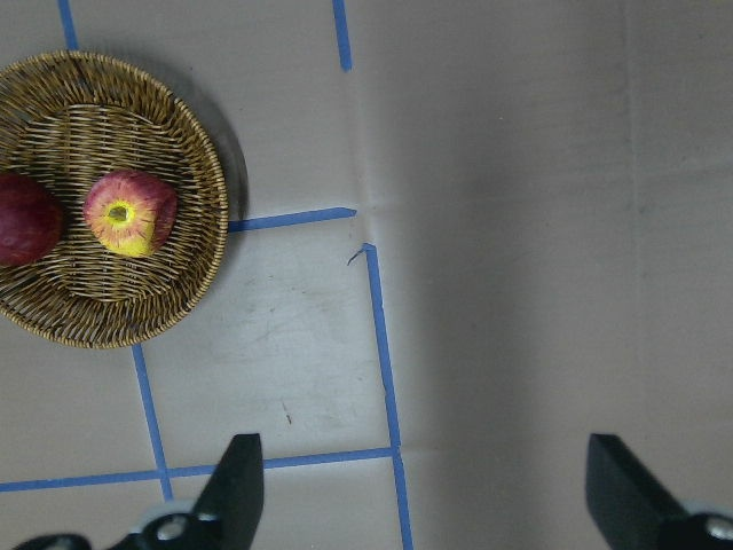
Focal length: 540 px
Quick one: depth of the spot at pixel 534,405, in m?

about 0.515 m

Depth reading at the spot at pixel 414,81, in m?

about 0.459 m

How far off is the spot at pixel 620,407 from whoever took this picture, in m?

about 0.512 m

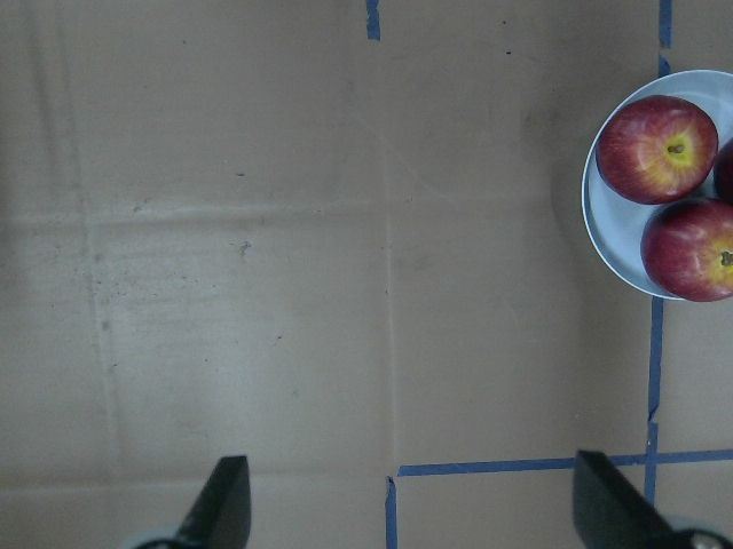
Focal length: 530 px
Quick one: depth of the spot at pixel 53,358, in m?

about 0.461 m

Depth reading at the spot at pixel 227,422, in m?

about 0.471 m

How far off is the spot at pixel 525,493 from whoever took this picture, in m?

about 0.486 m

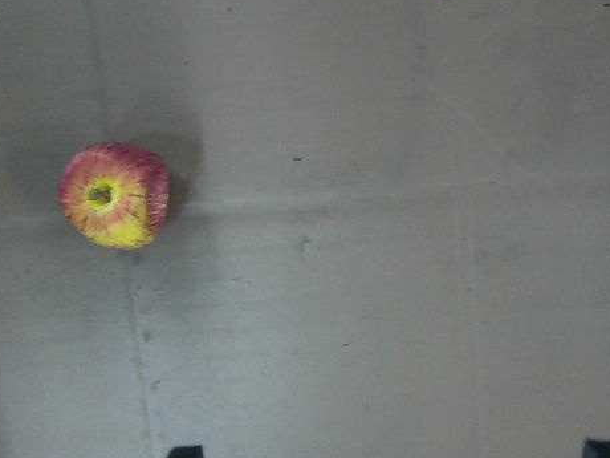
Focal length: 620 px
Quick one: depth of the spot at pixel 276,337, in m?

about 0.462 m

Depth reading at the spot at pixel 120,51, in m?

about 0.443 m

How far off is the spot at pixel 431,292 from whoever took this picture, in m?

about 0.447 m

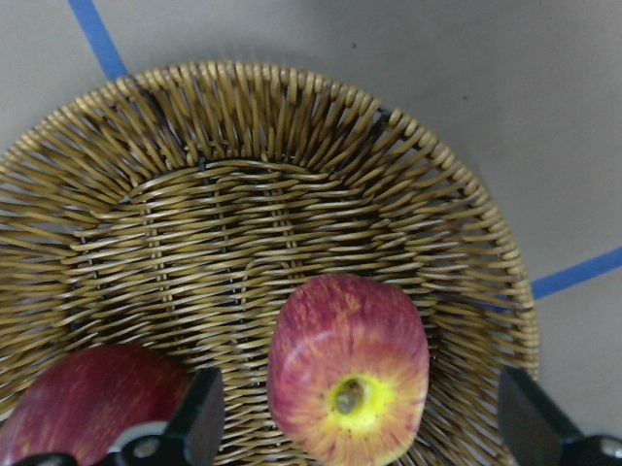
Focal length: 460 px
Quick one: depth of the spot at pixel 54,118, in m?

about 0.169 m

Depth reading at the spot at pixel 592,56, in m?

about 0.198 m

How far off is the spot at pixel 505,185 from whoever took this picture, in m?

about 0.213 m

